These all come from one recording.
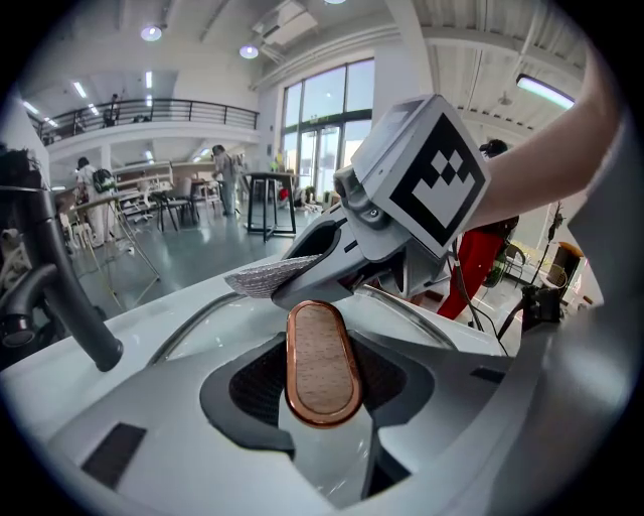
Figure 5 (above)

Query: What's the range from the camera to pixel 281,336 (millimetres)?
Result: about 73 millimeters
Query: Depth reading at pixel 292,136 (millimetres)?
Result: about 4078 millimeters
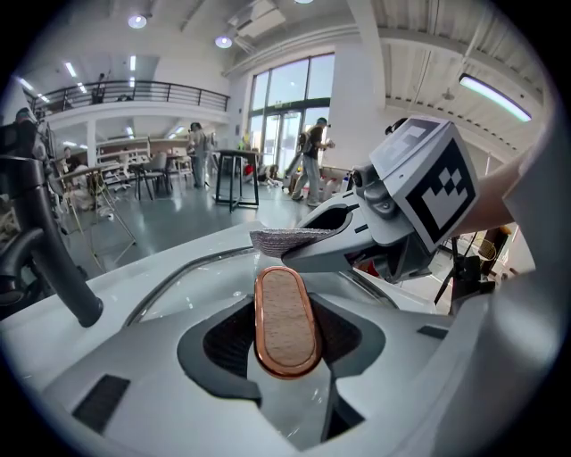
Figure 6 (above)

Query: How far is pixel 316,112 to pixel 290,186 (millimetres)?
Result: about 2341 millimeters
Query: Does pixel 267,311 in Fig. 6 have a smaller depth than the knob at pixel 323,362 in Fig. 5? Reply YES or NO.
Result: NO
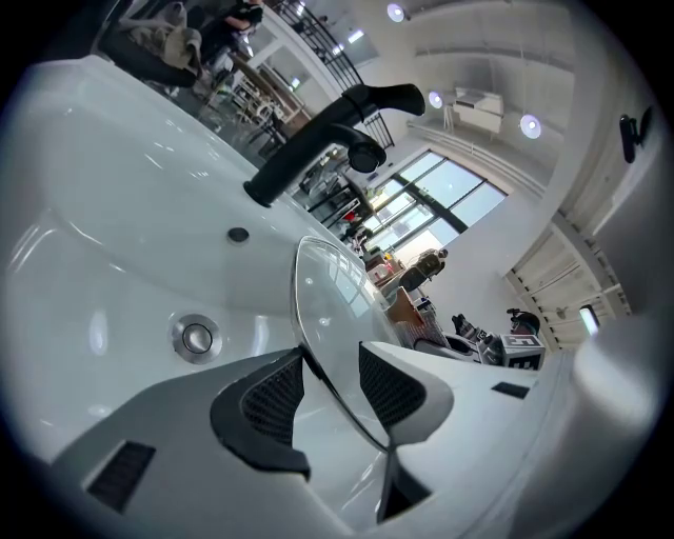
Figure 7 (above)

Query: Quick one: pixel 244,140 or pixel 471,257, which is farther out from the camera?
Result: pixel 471,257
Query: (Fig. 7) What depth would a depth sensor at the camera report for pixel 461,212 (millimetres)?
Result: about 3312 millimeters
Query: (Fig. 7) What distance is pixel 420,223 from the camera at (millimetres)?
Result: about 3923 millimeters
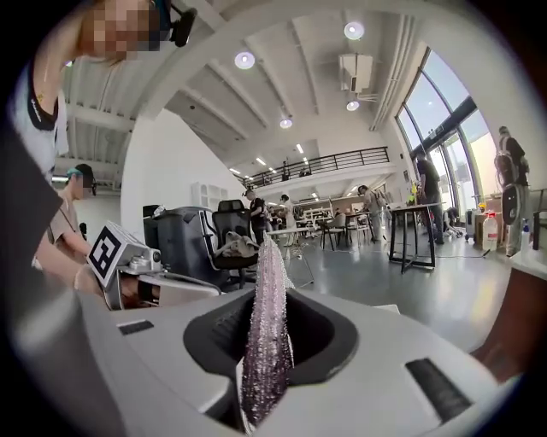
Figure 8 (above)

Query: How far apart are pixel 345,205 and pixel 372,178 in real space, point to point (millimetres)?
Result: about 1822 millimeters
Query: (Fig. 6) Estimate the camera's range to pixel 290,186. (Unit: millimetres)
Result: about 3188 millimeters
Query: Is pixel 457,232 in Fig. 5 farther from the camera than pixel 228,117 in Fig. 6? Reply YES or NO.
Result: NO
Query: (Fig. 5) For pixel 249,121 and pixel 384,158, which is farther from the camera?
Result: pixel 249,121
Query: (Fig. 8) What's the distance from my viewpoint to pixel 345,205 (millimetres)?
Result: about 4911 millimeters
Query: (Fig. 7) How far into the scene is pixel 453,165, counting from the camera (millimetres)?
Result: about 3728 millimeters
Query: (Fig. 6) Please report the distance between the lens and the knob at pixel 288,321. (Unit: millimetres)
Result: about 76 millimeters
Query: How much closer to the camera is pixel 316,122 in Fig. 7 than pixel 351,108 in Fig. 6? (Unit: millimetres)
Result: 2208 millimeters
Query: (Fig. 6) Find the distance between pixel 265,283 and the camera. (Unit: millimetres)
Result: about 101 millimeters
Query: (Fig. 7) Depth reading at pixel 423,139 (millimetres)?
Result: about 4307 millimeters
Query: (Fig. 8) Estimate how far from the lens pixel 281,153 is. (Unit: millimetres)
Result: about 5931 millimeters
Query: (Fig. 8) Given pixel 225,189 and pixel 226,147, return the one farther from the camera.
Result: pixel 226,147
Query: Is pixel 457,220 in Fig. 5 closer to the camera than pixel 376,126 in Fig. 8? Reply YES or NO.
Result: YES
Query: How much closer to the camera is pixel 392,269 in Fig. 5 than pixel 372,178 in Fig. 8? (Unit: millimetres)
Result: 4607 millimeters
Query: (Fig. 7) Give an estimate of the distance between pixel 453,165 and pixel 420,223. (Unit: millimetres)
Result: about 2415 millimeters
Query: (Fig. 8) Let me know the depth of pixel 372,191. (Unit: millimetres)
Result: about 2589 millimeters
